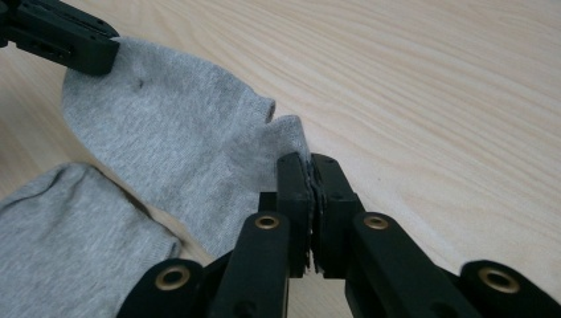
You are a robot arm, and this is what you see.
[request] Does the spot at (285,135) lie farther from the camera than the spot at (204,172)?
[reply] no
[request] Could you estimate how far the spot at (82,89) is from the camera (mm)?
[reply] 160
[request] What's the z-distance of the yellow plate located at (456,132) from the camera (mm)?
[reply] can't see any yellow plate
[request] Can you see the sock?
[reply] yes
